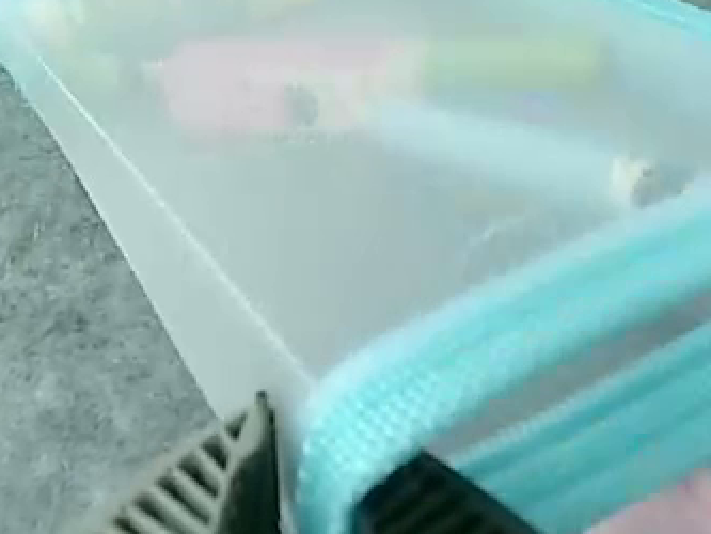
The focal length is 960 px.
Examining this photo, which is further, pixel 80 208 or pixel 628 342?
pixel 80 208

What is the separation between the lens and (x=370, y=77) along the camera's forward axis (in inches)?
8.32

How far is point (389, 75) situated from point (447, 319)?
10.9 cm

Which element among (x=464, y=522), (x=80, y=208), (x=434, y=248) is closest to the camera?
(x=464, y=522)

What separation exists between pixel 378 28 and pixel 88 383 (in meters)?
0.104

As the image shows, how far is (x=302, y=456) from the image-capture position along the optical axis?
11.0 centimetres

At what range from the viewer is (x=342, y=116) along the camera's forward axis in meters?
0.201

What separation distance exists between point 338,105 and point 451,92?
2.4 cm

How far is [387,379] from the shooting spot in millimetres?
109

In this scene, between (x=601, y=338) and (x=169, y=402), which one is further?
(x=169, y=402)

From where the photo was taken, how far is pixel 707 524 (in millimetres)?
151

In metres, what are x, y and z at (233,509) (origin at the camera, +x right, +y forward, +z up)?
(-0.013, 0.102, -0.026)

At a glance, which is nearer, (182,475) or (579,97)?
(182,475)

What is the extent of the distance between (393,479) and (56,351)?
128mm

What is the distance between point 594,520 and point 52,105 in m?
0.151

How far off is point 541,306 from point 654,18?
13.0cm

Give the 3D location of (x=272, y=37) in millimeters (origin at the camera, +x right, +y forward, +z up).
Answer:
(-19, 226, 54)

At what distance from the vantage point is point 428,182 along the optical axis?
0.181 m

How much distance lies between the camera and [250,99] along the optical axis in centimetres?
20.9

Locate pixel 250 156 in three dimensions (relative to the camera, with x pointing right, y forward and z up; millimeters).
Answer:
(-21, 193, 22)

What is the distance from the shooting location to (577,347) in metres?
0.112

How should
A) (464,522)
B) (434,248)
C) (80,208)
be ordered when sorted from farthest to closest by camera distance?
1. (80,208)
2. (434,248)
3. (464,522)

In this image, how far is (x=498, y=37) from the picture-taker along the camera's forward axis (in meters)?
0.218
